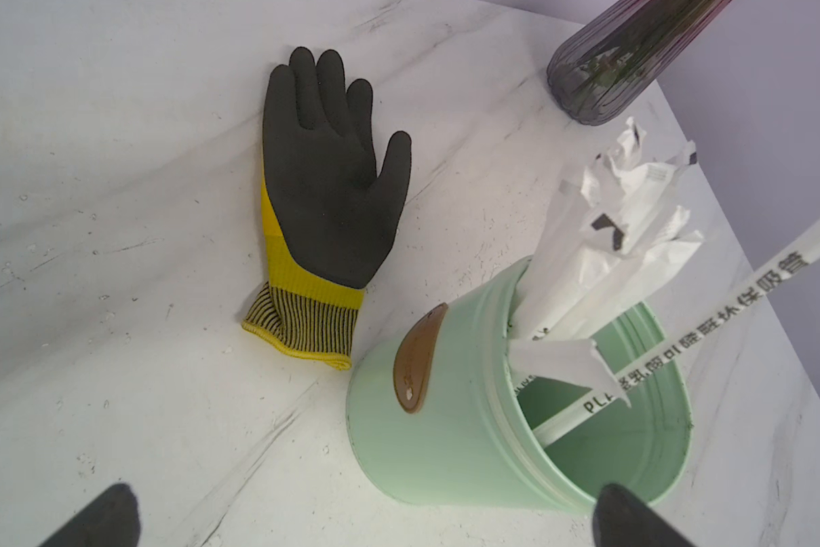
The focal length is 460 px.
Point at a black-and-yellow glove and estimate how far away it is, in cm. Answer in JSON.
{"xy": [329, 208], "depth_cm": 33.2}
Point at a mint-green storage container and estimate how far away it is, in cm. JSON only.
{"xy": [460, 450], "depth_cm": 20.2}
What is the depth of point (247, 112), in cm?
35.1
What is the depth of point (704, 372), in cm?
48.1
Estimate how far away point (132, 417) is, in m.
0.248
